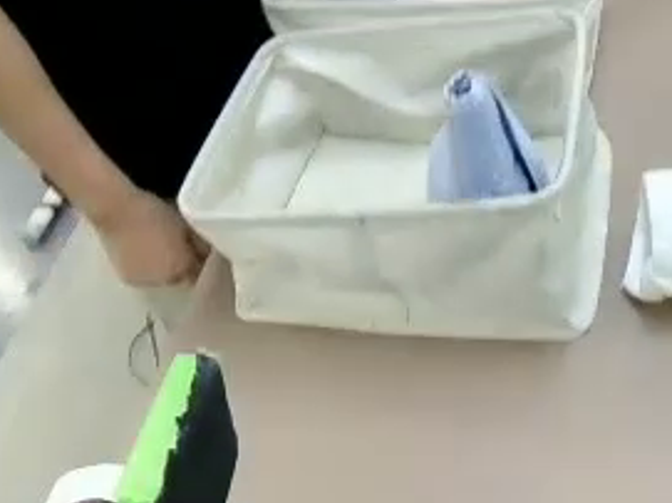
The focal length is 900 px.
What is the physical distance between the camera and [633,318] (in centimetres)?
61.5

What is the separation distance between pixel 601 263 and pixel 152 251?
1.374 feet

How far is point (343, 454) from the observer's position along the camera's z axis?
0.605 metres

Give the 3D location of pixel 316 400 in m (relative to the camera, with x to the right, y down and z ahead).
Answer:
(-0.016, 0.107, 0.641)

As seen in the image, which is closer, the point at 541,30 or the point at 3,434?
the point at 541,30

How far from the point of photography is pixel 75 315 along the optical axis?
1.035 metres

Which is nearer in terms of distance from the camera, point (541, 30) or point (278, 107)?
point (541, 30)

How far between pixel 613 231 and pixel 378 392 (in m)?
0.219

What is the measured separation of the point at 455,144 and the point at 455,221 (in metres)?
0.049

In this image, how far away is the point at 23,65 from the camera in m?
0.726

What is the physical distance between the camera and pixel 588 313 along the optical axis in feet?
2.038

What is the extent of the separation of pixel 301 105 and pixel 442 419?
31.6cm

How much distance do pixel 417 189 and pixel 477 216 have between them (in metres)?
0.209

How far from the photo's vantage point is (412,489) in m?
0.574

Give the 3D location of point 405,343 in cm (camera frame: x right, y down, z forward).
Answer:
(4.9, 6.7, 65.5)

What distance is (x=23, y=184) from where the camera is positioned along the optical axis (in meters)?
2.457

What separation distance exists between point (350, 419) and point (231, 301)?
6.23 inches

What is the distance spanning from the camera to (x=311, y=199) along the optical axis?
771 millimetres

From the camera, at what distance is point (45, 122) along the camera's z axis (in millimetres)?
751

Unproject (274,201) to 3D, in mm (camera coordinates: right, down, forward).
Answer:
(-53, -41, 762)

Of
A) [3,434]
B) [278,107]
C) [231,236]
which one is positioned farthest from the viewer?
[3,434]

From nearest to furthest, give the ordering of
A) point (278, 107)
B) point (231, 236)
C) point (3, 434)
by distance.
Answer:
point (231, 236), point (278, 107), point (3, 434)
